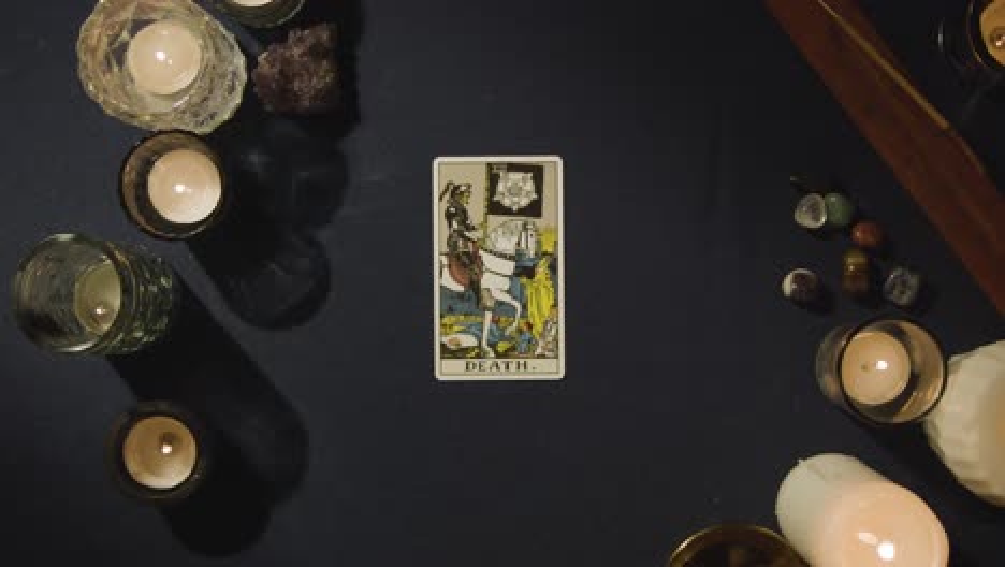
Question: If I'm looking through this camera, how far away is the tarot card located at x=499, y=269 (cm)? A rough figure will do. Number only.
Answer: 73

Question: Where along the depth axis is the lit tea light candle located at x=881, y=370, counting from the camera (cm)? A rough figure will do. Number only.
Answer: 71

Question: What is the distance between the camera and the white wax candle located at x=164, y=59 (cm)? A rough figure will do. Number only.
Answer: 71

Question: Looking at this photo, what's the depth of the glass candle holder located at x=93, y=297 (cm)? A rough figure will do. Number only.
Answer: 70

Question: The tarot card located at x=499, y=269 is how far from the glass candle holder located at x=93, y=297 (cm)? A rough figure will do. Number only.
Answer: 21

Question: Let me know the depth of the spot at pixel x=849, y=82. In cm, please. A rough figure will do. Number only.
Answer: 74

